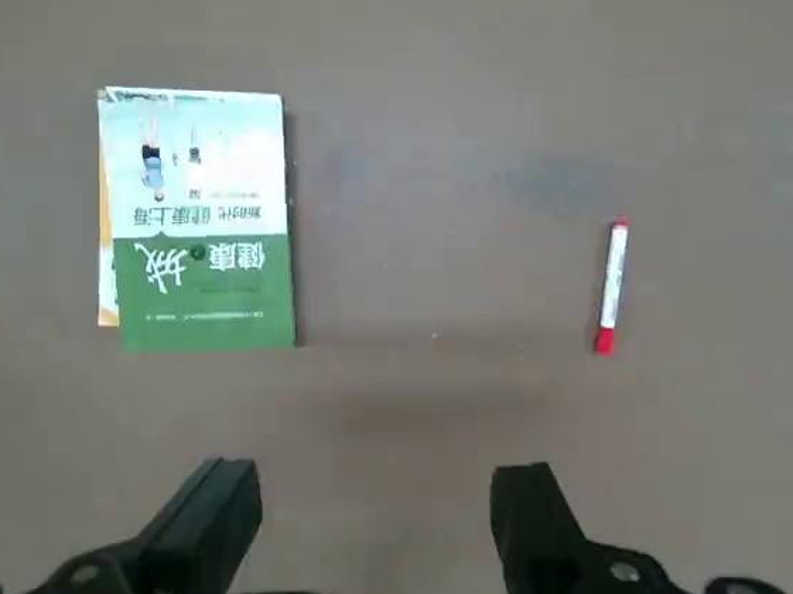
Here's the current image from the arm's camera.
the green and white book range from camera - 53.9 centimetres.
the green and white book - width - 17.9 centimetres.
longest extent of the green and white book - 25.6 centimetres.
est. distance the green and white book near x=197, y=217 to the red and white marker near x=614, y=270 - 42.9 centimetres.
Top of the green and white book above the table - 2.9 centimetres.
